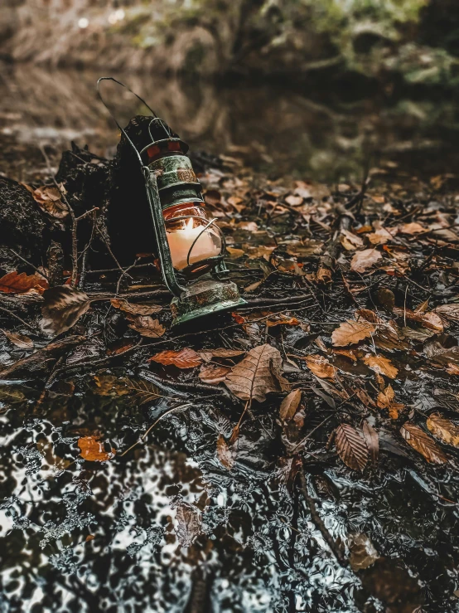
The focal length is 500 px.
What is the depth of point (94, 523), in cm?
50.0
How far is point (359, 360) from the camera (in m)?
0.71
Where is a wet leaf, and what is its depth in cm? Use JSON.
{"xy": [258, 374], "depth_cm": 62.5}
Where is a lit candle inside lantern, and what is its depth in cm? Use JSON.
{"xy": [188, 240], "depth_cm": 69.8}
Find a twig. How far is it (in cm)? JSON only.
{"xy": [321, 522], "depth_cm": 49.3}
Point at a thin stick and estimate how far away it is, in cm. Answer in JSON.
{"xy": [152, 426], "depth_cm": 58.8}
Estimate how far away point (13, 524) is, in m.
0.49
